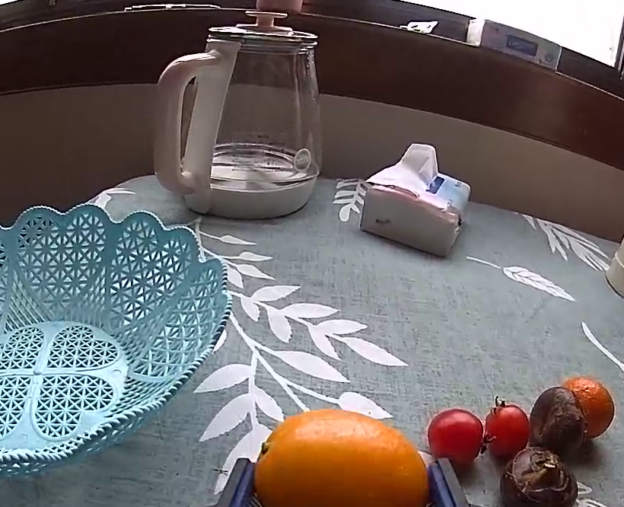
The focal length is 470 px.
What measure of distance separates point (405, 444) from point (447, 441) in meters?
0.12

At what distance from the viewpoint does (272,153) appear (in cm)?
47.4

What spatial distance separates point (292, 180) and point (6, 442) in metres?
0.36

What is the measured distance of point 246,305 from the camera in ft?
1.05

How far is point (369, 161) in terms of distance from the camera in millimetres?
678

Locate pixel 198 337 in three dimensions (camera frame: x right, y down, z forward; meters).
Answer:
(-0.056, 0.040, 0.224)

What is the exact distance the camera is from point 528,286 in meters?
0.41

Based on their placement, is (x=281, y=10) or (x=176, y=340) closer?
(x=176, y=340)

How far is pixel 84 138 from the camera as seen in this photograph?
26.32 inches

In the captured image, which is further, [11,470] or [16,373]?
[16,373]

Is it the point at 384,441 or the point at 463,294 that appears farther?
the point at 463,294

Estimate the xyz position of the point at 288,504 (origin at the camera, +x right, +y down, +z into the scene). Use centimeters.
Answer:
(-0.6, 5.7, 9.6)

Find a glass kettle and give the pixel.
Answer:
(261, 138)

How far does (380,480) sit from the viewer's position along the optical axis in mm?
96

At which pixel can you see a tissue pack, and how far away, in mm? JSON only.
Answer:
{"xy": [415, 210], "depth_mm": 441}

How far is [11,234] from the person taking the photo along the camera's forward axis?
268 millimetres

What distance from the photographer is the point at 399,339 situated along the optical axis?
1.005ft

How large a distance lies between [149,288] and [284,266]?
122 millimetres

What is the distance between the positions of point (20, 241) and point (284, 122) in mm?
281
